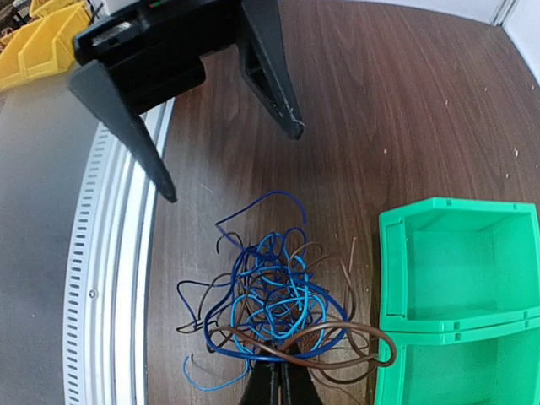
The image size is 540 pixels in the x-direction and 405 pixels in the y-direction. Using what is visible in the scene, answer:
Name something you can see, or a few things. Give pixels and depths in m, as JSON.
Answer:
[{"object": "wooden table", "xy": [380, 101], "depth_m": 0.369}]

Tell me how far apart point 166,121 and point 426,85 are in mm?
395

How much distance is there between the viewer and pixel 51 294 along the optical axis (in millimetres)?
294

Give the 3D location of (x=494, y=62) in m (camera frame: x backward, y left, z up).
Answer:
(-0.400, -0.434, 0.271)

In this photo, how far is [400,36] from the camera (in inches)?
16.56

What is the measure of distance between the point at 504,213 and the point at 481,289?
102mm

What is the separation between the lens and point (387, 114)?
1.186 feet

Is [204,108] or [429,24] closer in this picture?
[204,108]

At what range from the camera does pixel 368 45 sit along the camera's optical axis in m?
0.412

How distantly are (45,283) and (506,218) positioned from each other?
58.2 centimetres

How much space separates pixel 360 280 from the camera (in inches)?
11.42

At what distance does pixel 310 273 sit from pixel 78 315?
11.63 inches

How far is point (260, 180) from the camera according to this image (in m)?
0.336

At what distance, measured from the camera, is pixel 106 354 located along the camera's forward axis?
0.269 metres

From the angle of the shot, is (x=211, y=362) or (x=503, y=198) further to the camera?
(x=503, y=198)

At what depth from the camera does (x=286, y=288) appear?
287mm

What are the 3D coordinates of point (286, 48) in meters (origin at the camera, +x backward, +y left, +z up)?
(-0.414, -0.020, 0.243)

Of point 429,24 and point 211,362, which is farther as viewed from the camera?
point 429,24
